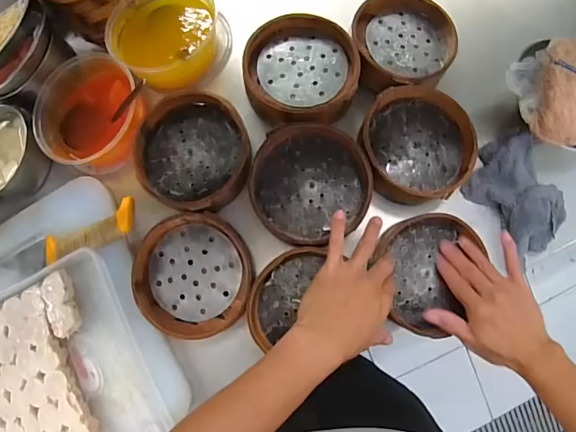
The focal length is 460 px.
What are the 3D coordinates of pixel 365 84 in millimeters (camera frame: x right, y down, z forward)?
(103, -185, 610)

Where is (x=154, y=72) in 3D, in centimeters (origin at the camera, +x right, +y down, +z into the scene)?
(-16.9, -18.2, 53.8)

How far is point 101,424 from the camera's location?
1.691ft

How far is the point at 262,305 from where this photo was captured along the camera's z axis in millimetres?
534

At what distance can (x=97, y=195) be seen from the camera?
22.28 inches

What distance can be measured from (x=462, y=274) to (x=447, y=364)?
101.7 centimetres

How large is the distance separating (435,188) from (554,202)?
17.4 cm

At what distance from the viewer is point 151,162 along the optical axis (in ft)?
1.82

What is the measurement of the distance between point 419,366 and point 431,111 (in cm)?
104.0

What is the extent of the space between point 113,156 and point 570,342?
4.985 ft

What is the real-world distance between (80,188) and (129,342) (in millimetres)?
214

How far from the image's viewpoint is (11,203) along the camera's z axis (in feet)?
1.96

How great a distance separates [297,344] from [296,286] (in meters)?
0.15

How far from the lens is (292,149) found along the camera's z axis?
0.56 metres

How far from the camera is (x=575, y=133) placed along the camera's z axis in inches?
19.83

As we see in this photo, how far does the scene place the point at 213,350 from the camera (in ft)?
1.78

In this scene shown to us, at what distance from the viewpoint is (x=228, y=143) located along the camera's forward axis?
557mm

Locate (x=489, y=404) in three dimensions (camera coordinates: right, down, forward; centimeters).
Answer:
(65.3, 61.0, 129.1)
